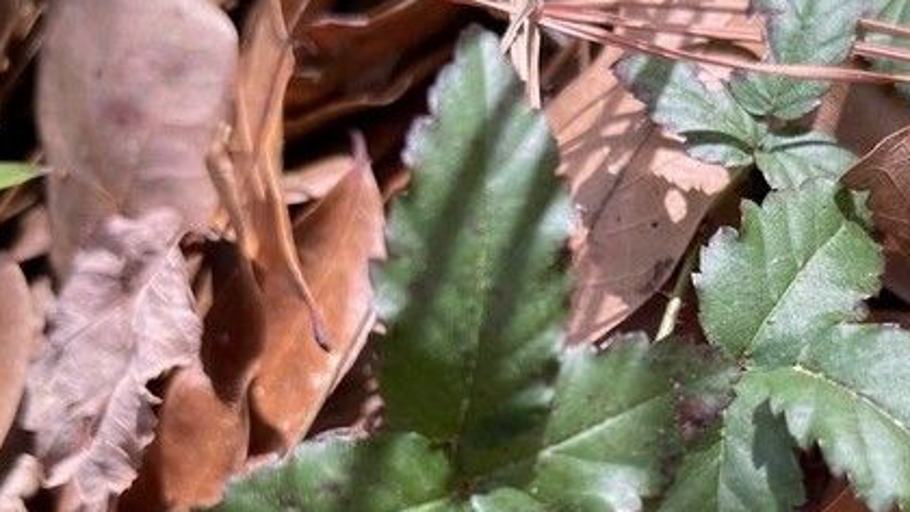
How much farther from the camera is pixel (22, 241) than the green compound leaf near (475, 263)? 4.4 cm more distance.
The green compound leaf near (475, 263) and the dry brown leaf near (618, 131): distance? About 4.8 cm apart.
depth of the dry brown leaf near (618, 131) Estimated at 24.4 cm.
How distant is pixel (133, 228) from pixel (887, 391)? Roughly 8.0 cm in a straight line.
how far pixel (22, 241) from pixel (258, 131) Looks like 2.7 cm.
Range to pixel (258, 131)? The depth is 24.7 cm.
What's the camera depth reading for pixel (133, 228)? 24.1 cm from the camera.
